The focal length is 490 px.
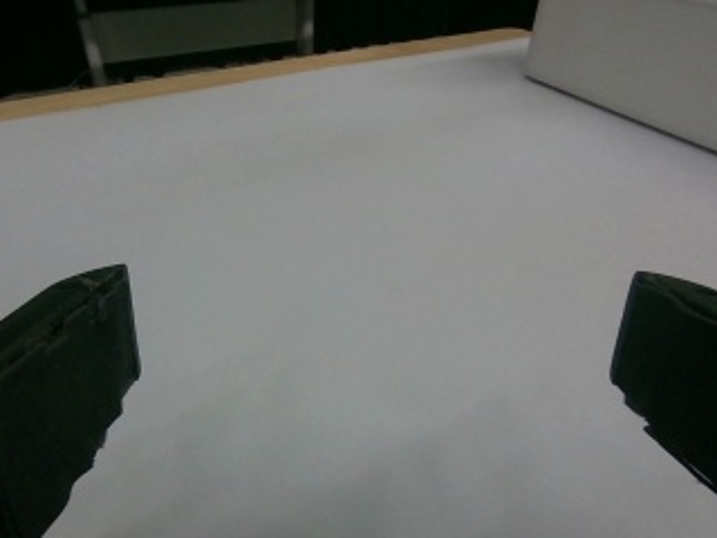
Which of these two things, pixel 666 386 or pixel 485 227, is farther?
pixel 485 227

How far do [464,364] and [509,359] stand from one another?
0.020m

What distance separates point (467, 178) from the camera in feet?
1.056

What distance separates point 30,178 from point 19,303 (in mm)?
117

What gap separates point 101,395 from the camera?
2.98 inches

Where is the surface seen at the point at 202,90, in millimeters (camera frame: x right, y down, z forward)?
(-133, -152, 407)

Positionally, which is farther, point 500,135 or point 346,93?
point 346,93

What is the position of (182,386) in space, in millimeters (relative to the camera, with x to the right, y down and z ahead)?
(-67, 45, 180)

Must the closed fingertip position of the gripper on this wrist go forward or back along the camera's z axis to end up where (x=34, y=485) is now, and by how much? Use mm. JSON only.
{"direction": "back", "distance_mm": 54}

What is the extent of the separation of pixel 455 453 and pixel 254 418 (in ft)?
0.237

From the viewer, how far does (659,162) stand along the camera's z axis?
0.362 metres

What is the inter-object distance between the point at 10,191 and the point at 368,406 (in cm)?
24.3

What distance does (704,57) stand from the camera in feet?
1.180

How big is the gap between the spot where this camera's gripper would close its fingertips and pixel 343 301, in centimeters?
11.1

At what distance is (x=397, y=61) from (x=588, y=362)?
38.9cm

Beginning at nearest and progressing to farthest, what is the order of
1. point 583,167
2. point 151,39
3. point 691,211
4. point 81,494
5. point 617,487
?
point 81,494 → point 617,487 → point 691,211 → point 583,167 → point 151,39

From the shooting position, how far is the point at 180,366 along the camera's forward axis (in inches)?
7.38

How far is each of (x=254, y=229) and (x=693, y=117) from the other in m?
0.342

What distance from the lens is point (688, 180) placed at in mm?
345

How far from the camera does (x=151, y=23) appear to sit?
152.1cm

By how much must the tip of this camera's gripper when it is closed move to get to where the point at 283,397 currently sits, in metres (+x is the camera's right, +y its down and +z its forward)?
(-0.031, 0.041, 0.068)

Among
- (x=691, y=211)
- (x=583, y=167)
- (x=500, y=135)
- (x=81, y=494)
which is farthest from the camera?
(x=500, y=135)

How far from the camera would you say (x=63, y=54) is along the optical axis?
4.852 feet

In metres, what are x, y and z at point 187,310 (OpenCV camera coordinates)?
(-0.076, 0.018, 0.211)

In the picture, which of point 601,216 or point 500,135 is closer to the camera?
point 601,216

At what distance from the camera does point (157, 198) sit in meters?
0.276

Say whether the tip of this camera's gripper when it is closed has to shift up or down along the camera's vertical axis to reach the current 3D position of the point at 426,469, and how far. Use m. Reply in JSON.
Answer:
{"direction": "down", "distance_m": 0.060}
